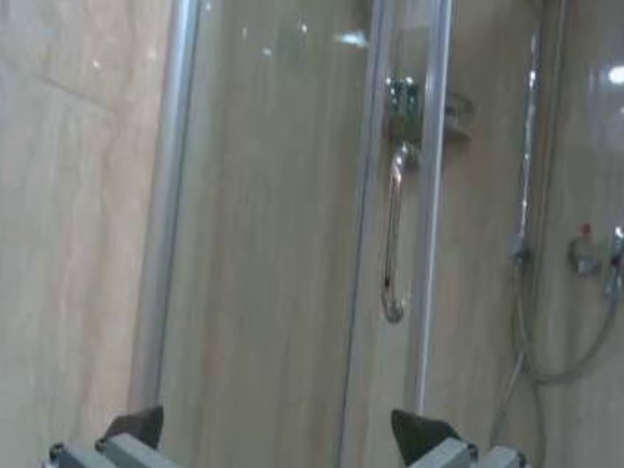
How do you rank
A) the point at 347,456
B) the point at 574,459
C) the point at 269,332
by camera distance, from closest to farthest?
the point at 347,456, the point at 269,332, the point at 574,459

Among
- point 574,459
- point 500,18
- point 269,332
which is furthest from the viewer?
point 500,18

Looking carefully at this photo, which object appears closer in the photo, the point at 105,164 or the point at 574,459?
the point at 105,164

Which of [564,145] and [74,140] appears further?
[564,145]

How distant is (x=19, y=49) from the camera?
615 millimetres

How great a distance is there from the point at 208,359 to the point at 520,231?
86.7 cm

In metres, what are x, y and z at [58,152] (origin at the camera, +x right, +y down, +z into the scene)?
(-0.368, -0.089, 0.660)

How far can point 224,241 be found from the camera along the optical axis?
2.373ft

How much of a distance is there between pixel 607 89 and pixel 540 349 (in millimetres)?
485

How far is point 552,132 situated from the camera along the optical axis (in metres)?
1.272

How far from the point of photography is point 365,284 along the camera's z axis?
586 millimetres

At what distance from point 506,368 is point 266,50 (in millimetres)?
902

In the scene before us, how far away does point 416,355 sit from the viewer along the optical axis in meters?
0.566

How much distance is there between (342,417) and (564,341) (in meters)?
0.837

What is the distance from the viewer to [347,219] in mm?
614

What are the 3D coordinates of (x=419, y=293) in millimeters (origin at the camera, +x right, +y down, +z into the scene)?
(122, 52, 574)

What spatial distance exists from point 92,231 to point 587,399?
110.4cm

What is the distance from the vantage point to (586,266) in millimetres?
1200

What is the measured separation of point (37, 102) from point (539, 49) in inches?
46.83

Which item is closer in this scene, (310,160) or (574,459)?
(310,160)

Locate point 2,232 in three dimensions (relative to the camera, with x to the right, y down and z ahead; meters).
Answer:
(-0.416, -0.002, 0.598)

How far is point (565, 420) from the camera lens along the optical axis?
1179 millimetres

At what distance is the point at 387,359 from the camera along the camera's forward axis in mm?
569
